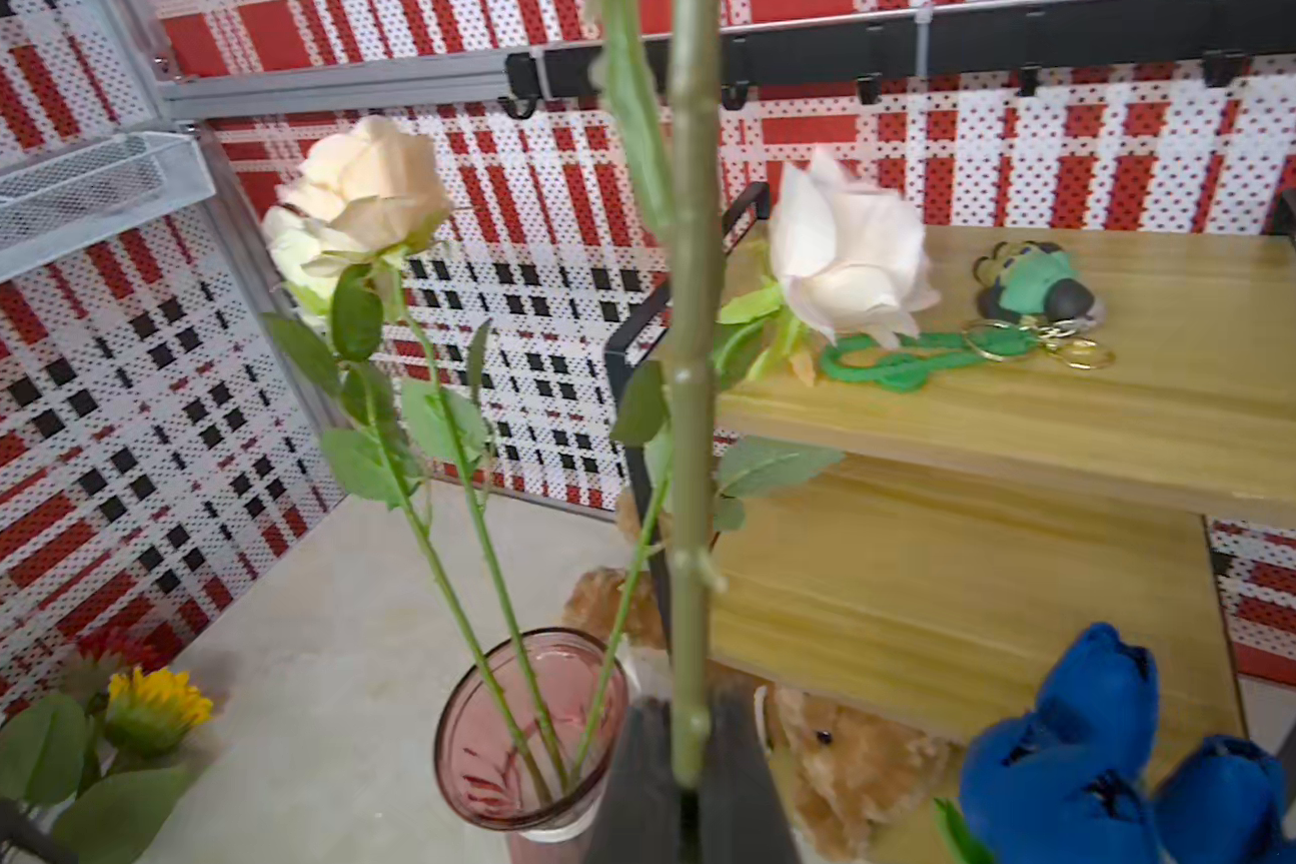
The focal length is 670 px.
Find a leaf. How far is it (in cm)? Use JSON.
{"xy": [109, 824], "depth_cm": 52.4}
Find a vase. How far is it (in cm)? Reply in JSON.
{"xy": [483, 774], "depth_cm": 34.7}
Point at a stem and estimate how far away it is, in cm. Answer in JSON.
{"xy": [543, 716], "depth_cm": 37.6}
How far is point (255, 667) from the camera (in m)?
0.661
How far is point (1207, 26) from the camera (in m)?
0.322
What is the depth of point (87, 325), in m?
0.646
